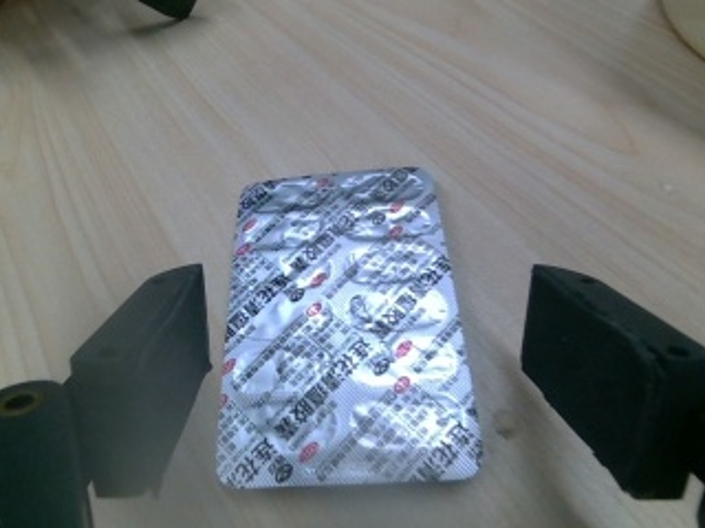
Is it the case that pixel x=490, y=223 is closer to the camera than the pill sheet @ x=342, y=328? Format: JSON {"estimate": false}
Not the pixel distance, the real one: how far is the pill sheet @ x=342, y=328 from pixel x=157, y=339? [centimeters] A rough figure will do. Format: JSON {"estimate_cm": 5}
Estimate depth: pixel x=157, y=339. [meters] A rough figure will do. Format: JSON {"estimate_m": 0.07}
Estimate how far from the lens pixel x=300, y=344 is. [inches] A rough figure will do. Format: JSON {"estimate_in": 4}
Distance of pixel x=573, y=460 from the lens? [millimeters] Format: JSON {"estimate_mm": 105}
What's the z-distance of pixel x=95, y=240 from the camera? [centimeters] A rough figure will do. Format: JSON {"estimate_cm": 15}
